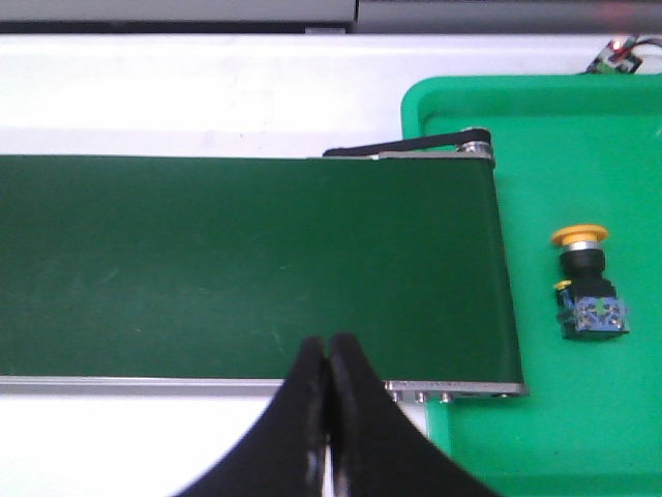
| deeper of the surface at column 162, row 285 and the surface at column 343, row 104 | The surface at column 343, row 104 |
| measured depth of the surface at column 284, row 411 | 80 millimeters |
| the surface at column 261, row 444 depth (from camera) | 71 millimeters |
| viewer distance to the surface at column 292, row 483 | 62 millimeters |
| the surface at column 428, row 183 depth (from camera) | 336 millimeters |
